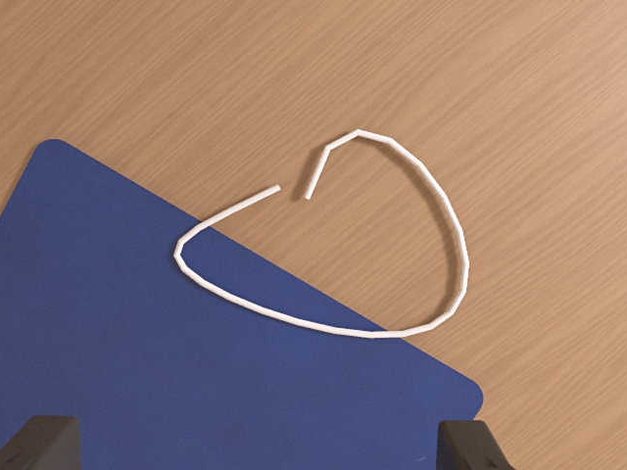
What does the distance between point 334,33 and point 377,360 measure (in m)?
0.17

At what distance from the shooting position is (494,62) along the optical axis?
1.034 feet

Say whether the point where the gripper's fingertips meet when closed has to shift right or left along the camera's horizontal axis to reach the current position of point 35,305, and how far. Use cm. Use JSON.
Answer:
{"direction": "left", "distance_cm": 13.2}

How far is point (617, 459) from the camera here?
0.34 metres

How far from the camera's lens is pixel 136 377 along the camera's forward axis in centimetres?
34.0

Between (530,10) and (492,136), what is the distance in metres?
0.06

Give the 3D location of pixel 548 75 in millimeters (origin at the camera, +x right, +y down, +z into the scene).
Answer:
(114, -78, 315)

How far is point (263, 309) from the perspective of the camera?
0.33 m

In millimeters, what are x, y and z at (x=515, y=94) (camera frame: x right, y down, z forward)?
(99, -69, 317)

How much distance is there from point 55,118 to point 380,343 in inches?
7.83

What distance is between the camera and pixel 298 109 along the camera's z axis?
1.052 ft

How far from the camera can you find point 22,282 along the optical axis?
33.4 cm

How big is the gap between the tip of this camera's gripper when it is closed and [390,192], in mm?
210

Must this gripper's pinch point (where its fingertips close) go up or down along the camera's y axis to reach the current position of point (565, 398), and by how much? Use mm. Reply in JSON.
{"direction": "down", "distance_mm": 42}

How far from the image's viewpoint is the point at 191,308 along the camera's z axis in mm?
334

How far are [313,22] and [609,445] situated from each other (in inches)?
10.50

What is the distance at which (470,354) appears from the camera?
336 mm

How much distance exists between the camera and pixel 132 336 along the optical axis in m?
0.34

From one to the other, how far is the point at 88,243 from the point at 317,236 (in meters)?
0.12

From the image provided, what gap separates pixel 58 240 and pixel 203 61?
0.382 ft

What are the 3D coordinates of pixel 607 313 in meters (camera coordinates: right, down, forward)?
(0.151, 0.040, 0.332)
